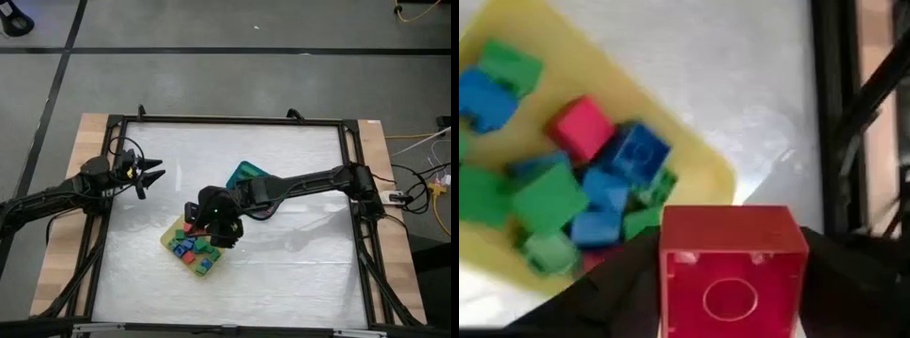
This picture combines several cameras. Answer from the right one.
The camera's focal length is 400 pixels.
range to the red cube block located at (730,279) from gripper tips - 2 cm
